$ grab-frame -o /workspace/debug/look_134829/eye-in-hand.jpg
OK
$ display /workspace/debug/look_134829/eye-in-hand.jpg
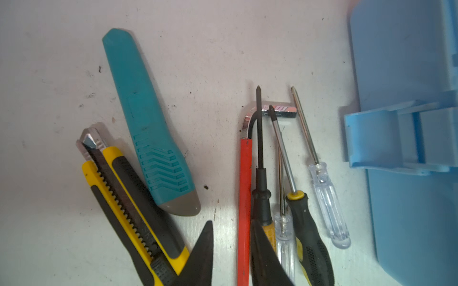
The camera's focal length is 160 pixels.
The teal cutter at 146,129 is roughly 3 cm across.
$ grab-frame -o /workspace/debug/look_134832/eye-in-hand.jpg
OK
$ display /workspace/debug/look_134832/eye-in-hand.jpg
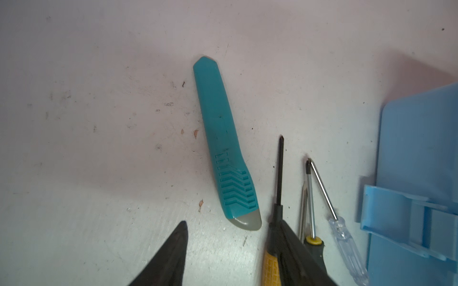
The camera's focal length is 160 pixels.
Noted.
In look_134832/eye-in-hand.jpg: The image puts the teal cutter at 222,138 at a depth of 15 cm.
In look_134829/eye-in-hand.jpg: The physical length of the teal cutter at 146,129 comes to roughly 16 cm.
